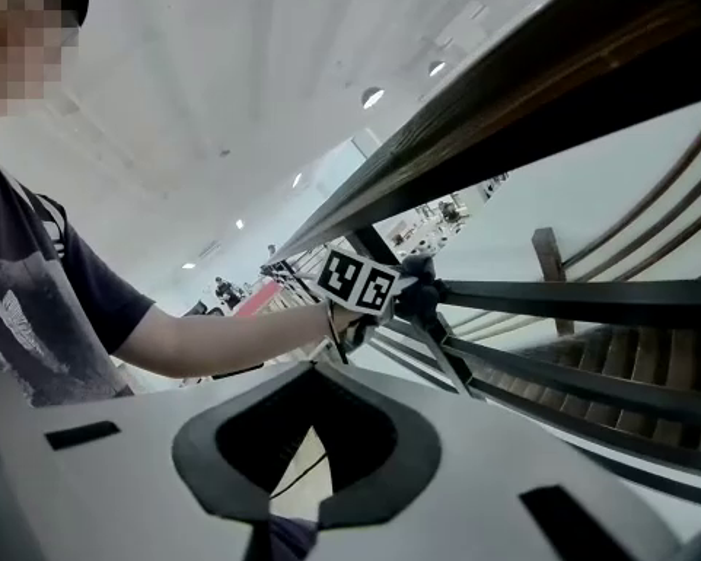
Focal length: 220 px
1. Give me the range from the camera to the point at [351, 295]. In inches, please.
11.1
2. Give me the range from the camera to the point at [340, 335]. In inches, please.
13.6
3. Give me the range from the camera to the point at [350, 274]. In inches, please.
11.1
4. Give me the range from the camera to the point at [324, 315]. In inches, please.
13.1
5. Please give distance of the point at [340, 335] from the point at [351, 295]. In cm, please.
9.5
